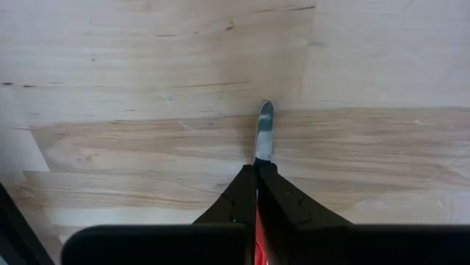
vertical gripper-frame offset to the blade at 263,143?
1.5cm up
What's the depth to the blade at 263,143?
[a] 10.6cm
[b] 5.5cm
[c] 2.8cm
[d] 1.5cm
[a]
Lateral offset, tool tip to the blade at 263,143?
0.2cm to the right
